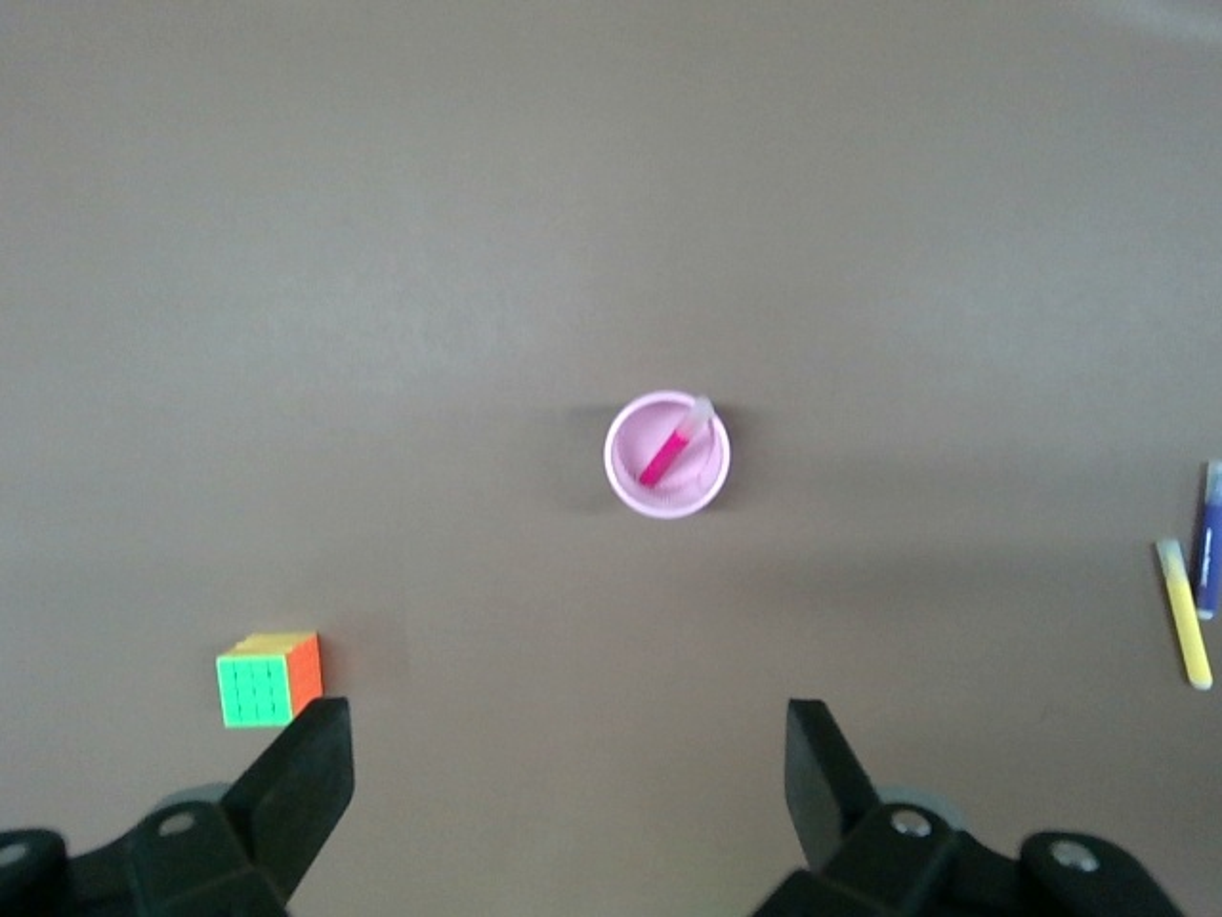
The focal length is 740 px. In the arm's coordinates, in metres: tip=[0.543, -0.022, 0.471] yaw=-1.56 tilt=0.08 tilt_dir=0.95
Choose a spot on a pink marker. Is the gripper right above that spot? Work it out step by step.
Pink marker: at (697, 419)
Going straight down, the gripper lands at: (641, 515)
Gap right in the picture ≈ 0.046 m
Gap up in the picture ≈ 0.080 m
Picture right, in the arm's axes = (cos(yaw), sin(yaw)) = (cos(-1.56), sin(-1.56)) = (0.011, -1.000)
Picture up, in the arm's axes = (-sin(yaw), cos(yaw)) = (1.000, 0.011)
Move = gap right * picture right + gap up * picture up = 0.046 * (0.011, -1.000) + 0.080 * (1.000, 0.011) = (0.081, -0.045) m
Target = tip + move = (0.543, -0.022) + (0.081, -0.045) = (0.624, -0.067) m
Length of the move = sqrt(0.081^2 + (-0.045)^2) = 0.093 m
Lined up (within 0.02 m)? 0.093 >= 0.02, so no
